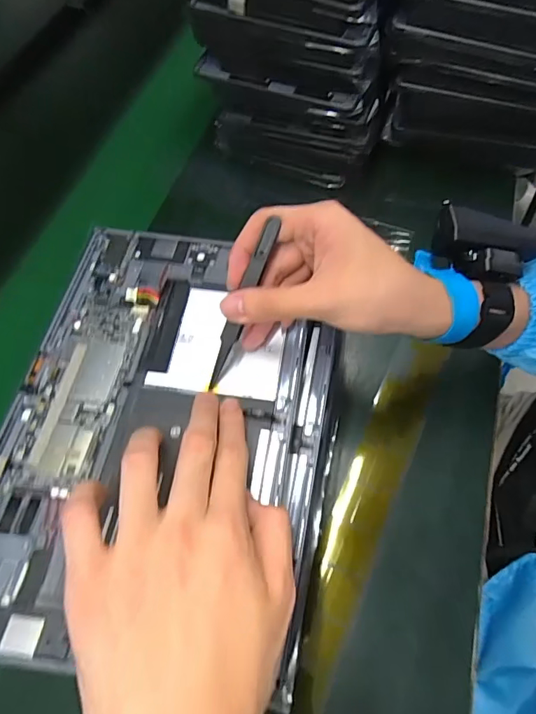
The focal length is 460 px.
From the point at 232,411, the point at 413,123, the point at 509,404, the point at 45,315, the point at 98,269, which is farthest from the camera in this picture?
the point at 45,315

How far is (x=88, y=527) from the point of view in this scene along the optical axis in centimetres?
22.1

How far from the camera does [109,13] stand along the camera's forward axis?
77.2 cm

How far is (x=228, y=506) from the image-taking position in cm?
23.1

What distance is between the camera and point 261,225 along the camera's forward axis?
274 mm

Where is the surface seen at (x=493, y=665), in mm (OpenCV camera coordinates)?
(209, 278, 442)

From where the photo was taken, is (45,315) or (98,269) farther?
(45,315)

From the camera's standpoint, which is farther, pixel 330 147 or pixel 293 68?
pixel 330 147

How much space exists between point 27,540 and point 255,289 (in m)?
0.177

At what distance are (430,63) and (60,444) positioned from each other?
0.425 m

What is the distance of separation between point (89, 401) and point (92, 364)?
25 millimetres

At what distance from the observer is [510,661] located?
0.429 m

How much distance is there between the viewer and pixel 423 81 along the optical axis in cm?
40.3

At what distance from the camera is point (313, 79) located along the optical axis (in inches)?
15.88

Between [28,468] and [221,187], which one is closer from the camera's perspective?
[28,468]

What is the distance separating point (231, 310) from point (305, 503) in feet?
0.410

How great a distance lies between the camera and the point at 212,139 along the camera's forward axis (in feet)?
1.769

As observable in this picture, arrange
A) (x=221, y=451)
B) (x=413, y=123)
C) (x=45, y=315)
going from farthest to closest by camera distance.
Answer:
(x=45, y=315)
(x=413, y=123)
(x=221, y=451)

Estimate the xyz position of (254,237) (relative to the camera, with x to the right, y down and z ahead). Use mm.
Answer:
(-7, -74, 276)

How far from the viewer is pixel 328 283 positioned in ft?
0.848

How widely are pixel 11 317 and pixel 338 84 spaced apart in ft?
1.497

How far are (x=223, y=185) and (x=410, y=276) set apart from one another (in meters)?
0.360

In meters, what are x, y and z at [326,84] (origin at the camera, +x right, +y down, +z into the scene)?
(0.055, -0.258, 0.405)
